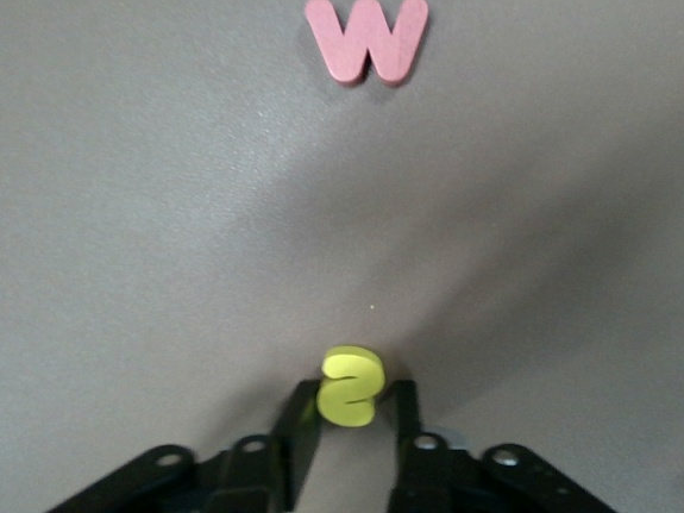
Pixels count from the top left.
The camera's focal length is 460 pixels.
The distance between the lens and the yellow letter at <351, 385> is 146 millimeters.
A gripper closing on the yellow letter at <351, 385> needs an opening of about 19 millimeters.
